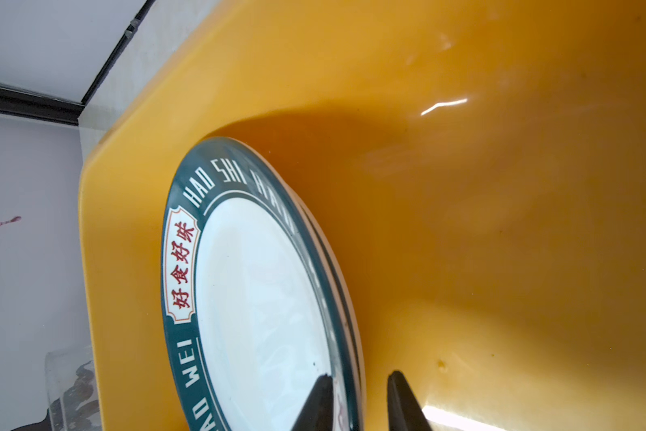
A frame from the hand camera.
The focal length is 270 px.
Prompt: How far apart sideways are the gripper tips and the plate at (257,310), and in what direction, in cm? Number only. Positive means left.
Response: +5.6

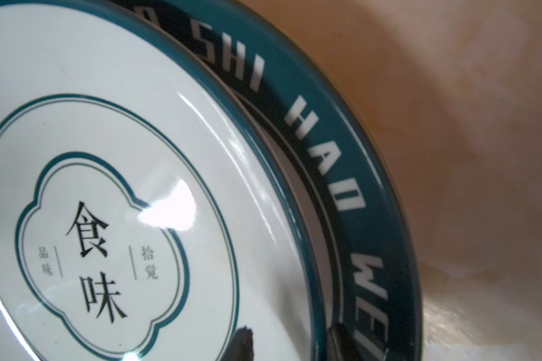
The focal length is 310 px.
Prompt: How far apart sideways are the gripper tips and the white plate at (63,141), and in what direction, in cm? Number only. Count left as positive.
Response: +8.6

